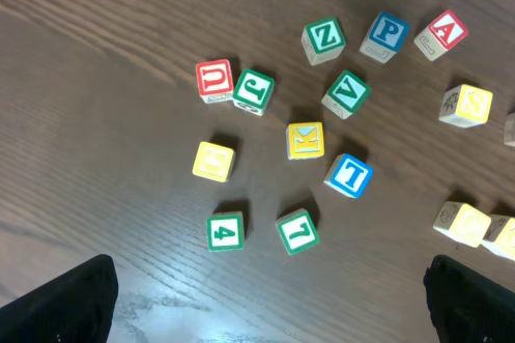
[request] If you convert top-origin pixel y to y-up coordinates using y' = height - y, which has the larger y', the green-lettered cube at [223, 224] or the yellow block at [215, 158]?
A) the green-lettered cube
B) the yellow block
[reply] B
[request] Counting items across the picture from one side, which side, left or right, should you count from for the plain wooden cube at [463, 223] to be counted before the green-lettered cube at [223, 224]?
A) left
B) right
[reply] B
[request] If this photo were mirrored left-to-right, would the green-lettered cube at [223, 224] then appear to the left of the plain wooden cube at [463, 223]?
A) yes
B) no
[reply] B
